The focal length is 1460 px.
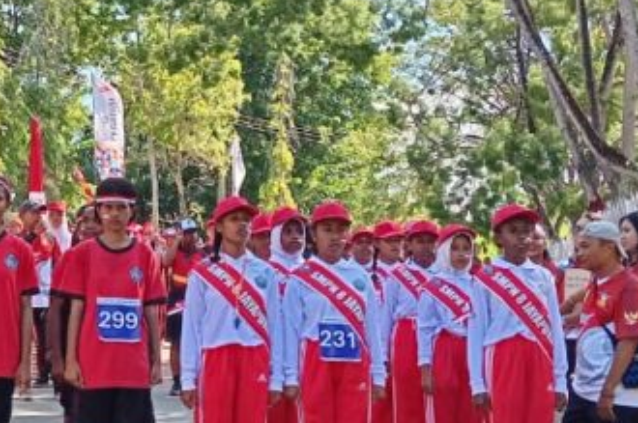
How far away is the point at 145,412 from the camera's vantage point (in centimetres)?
842

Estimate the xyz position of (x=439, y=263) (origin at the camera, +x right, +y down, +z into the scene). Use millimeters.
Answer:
(908, 392, 10958)

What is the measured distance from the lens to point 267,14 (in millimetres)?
22884

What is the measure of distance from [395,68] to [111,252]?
88.2 feet

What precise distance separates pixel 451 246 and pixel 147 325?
2930mm

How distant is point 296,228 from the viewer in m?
9.48

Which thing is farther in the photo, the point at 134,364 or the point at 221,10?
the point at 221,10

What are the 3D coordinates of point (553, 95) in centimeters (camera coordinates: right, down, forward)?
(368, -182, 2277)

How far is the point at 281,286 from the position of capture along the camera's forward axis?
890cm

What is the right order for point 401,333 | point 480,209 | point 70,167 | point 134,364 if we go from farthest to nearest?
point 70,167 → point 480,209 → point 401,333 → point 134,364

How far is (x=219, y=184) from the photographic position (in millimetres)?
54990

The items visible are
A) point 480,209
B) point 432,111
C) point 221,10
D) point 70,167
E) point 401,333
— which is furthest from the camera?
point 70,167

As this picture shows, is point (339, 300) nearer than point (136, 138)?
Yes

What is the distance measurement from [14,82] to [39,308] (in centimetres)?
2359

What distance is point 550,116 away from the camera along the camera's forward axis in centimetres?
2944

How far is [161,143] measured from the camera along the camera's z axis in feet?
156

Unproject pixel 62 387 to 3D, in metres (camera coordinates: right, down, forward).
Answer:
(-1.82, 1.26, 10.55)

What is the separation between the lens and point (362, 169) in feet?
175

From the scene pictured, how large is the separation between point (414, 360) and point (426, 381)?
1775mm

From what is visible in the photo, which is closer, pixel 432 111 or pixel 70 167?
pixel 432 111

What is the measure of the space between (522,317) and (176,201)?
50829mm

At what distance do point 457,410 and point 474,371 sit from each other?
66.1 inches

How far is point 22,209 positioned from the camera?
54.2ft
